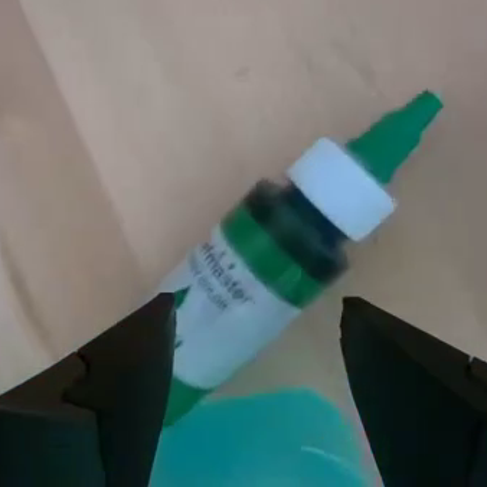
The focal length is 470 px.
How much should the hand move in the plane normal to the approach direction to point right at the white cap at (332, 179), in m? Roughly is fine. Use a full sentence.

The sideways and vertical offset from the gripper's axis to the white cap at (332, 179) is 0.02 m right and 0.03 m up.

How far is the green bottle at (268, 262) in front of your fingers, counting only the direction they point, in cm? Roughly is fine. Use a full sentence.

In the gripper's forward direction, the gap from the tips to the green bottle at (268, 262) measures 1 cm.

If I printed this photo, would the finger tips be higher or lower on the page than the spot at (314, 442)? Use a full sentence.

The finger tips are higher in the photo.

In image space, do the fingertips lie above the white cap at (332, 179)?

No.

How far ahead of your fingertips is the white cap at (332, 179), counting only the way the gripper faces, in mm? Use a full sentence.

Moving straight along its axis, the tool tip reaches the level of the white cap at (332, 179) after 14 mm.

